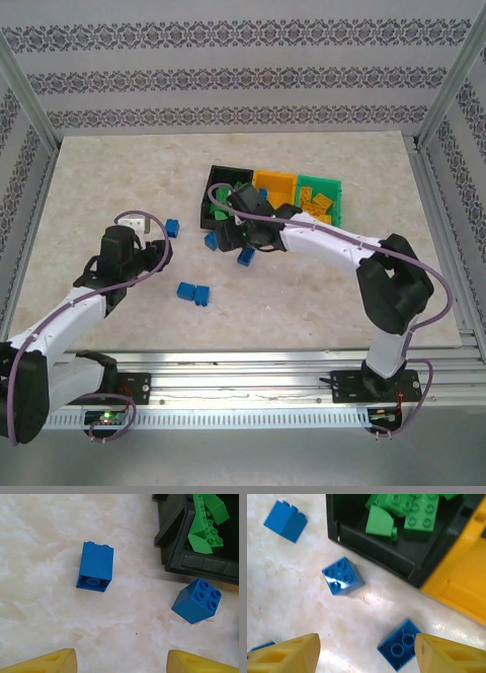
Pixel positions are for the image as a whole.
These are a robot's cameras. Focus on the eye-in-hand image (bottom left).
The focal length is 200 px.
Input: What's the distance from the claw tips to the black bin at (176, 541)? Answer in a sentence.
Output: The black bin at (176, 541) is 15.3 centimetres away.
Input: Measure the sideways offset of the tall blue brick at (95, 566) from the jaws. Tell me briefly.
Output: 2.6 centimetres left.
Input: Would the gripper still be short of the tall blue brick at (95, 566) after advancing 20 centimetres in the direction it points? Reply YES or NO.
Output: NO
Input: how much up/down does the arm need to go, in the gripper frame, to face the tall blue brick at (95, 566) straight on
Answer in a sentence.
Output: Go 0.7 centimetres up.
